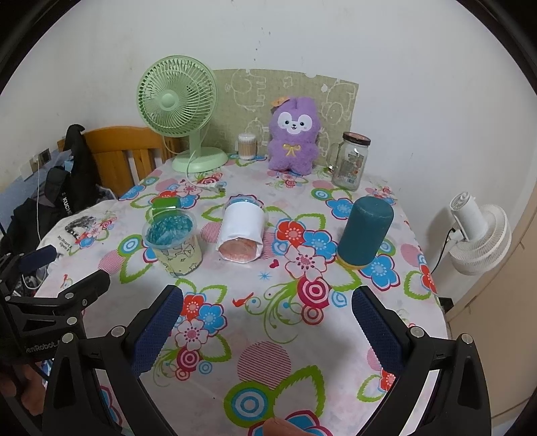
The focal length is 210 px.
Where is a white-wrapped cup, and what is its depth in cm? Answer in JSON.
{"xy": [239, 242], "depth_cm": 28.2}
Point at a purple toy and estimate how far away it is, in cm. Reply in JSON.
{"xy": [295, 124], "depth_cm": 48.5}
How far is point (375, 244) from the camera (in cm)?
26.6
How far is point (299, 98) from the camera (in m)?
0.490
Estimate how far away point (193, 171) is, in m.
0.526
